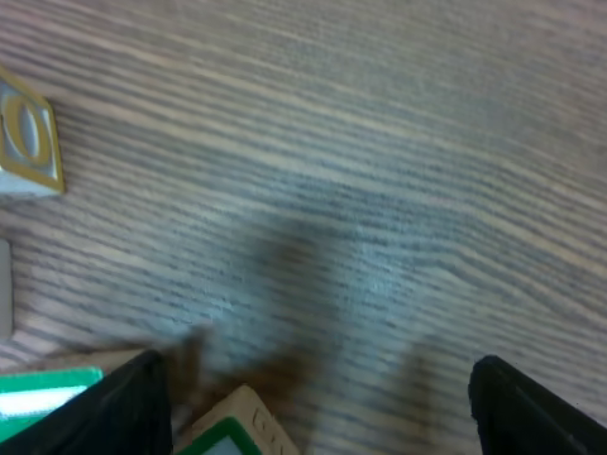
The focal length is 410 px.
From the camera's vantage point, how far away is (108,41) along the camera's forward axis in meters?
0.137

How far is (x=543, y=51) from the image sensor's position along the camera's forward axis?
14.1cm

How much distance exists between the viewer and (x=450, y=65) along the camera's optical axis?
5.47 inches

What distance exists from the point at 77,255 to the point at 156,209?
0.026 meters

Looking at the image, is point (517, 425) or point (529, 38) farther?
point (529, 38)

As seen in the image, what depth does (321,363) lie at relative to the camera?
0.122 meters

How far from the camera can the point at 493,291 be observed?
12.7 cm

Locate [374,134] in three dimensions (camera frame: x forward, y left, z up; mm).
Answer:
(134, -24, 31)

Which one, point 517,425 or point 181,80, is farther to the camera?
point 181,80

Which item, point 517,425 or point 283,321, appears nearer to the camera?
point 517,425

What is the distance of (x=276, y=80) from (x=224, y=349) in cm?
8.7

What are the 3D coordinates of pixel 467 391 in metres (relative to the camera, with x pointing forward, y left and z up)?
(0.121, -0.050, -0.050)

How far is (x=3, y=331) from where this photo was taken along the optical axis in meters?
0.118

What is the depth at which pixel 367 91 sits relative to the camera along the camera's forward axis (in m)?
0.137

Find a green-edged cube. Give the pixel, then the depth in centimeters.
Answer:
[230,435], 9.1 centimeters

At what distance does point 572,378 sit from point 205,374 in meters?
0.113

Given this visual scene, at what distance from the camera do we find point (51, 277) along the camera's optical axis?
12.5cm
